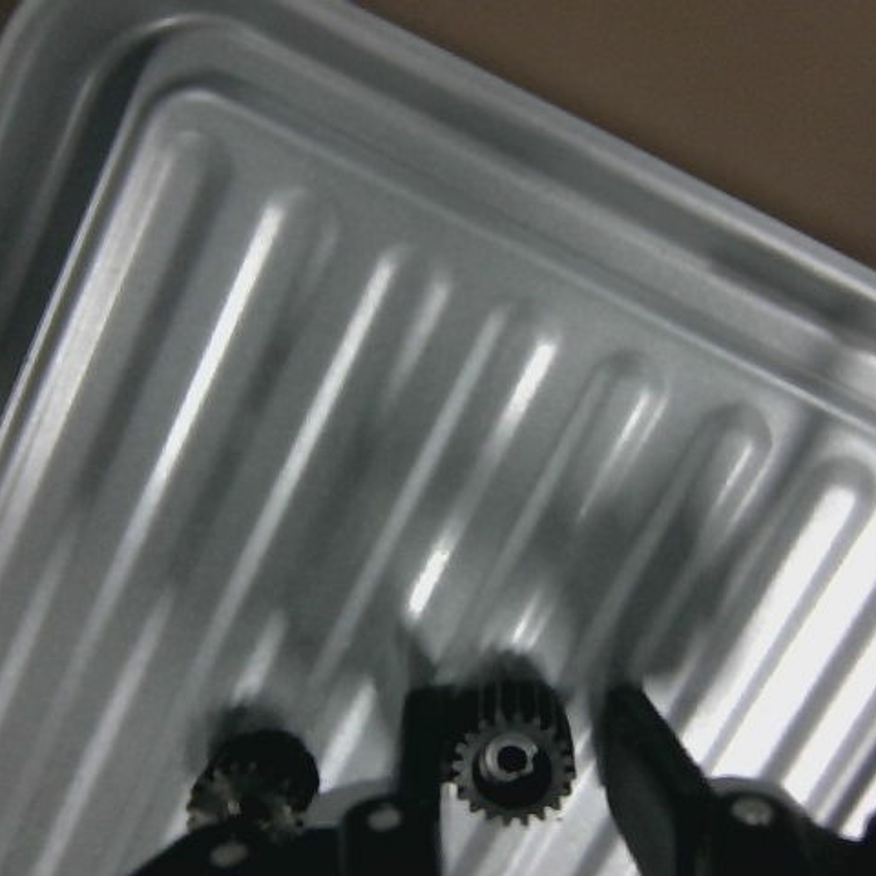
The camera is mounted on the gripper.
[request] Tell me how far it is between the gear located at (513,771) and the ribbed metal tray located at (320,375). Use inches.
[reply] 3.1 inches
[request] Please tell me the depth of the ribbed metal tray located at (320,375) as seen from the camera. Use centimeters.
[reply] 14.8 centimeters
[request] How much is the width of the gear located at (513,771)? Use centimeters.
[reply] 2.1 centimeters
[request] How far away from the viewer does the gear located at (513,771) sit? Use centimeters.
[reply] 15.1 centimeters
